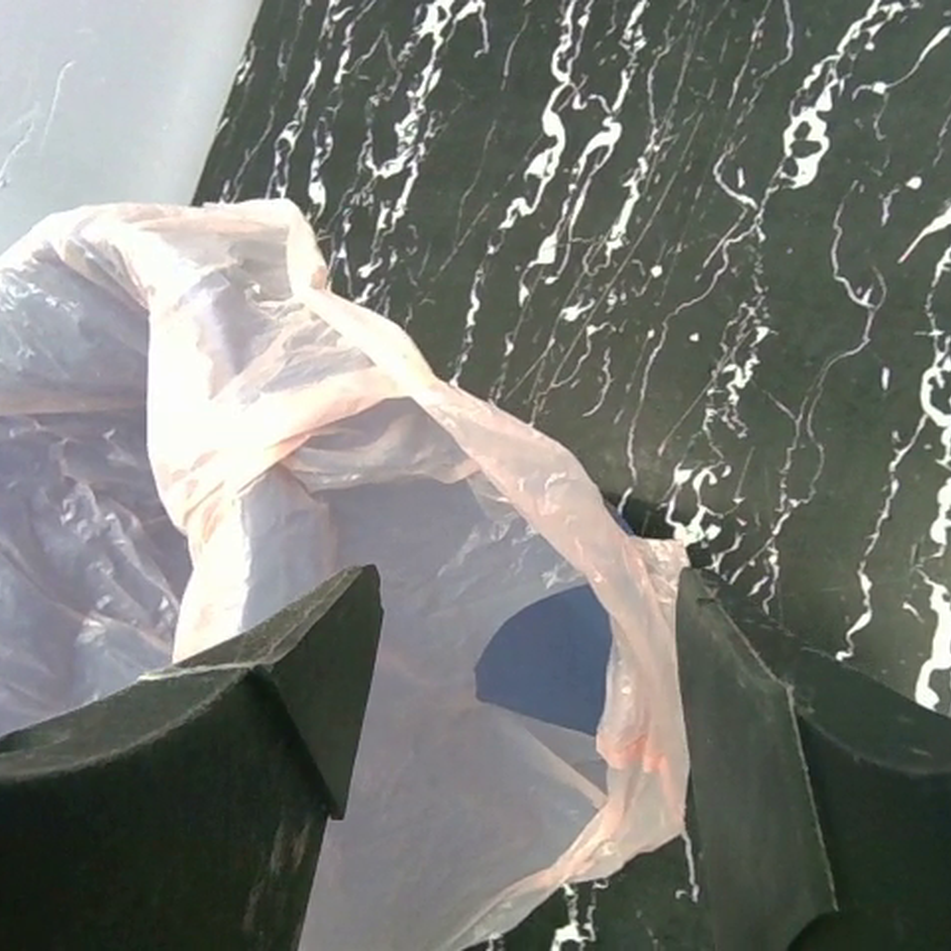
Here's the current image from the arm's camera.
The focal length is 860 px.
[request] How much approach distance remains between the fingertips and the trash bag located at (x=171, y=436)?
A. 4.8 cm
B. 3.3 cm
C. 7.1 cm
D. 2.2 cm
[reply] A
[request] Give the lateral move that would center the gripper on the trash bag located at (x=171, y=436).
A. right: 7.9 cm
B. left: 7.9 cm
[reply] B
